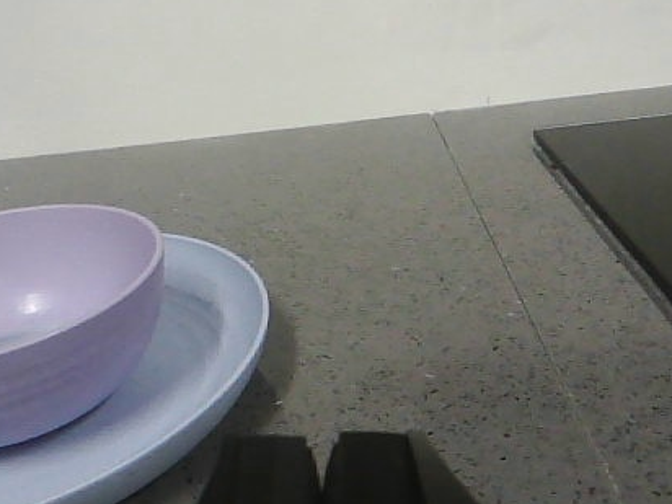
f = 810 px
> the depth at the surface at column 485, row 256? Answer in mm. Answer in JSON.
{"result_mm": 404}
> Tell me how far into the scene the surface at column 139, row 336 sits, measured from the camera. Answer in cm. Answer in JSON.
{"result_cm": 28.5}
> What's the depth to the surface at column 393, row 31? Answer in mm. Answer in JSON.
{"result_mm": 645}
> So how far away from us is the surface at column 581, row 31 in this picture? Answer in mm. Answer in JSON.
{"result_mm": 648}
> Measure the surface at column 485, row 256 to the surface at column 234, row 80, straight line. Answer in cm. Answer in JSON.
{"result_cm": 33.1}
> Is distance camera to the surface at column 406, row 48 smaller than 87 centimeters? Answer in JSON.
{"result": true}
